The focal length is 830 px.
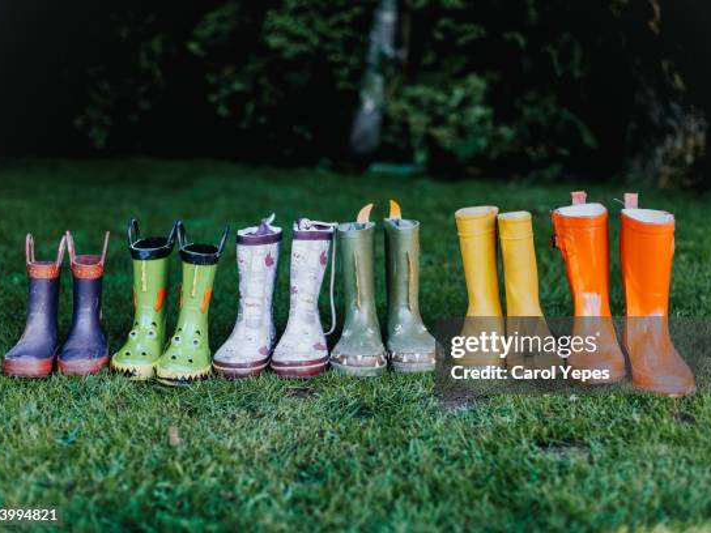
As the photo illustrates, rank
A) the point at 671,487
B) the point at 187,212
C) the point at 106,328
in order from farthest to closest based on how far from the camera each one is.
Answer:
1. the point at 187,212
2. the point at 106,328
3. the point at 671,487

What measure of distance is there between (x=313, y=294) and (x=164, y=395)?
1.98 ft

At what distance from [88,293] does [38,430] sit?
0.63 meters

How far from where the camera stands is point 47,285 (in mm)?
2866

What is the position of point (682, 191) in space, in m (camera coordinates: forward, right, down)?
(6.25, 2.46, -0.57)

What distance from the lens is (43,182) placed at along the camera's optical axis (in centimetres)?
732

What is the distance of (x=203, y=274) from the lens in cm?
279

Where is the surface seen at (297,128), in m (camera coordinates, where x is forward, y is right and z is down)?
(8.47, -0.59, -1.40)

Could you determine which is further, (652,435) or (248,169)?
(248,169)

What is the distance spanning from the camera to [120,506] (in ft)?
6.53

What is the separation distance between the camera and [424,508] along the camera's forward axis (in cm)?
197

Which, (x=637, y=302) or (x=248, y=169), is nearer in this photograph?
(x=637, y=302)

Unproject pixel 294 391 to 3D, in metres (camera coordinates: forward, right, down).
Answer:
(2.67, -0.19, 0.40)

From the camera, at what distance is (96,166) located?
8.42 meters

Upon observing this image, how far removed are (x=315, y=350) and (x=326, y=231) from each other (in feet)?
1.32

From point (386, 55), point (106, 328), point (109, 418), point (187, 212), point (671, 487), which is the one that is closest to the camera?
point (671, 487)

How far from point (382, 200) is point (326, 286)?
2.54m

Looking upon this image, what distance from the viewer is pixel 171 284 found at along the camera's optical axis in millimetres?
4055

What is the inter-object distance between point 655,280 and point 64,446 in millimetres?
1817

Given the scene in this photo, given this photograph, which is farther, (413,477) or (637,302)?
(637,302)

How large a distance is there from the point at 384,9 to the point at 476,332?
5533mm

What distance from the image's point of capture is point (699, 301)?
11.3ft

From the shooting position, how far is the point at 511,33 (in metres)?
7.26
